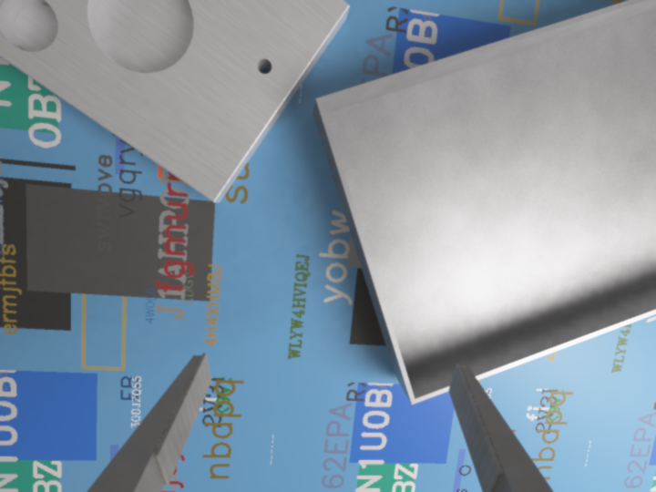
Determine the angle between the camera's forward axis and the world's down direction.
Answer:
9 degrees.
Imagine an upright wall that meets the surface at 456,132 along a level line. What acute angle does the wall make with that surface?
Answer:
90 degrees.
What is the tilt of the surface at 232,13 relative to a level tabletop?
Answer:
0 degrees.
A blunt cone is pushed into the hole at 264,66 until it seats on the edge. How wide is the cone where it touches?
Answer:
0.6cm.
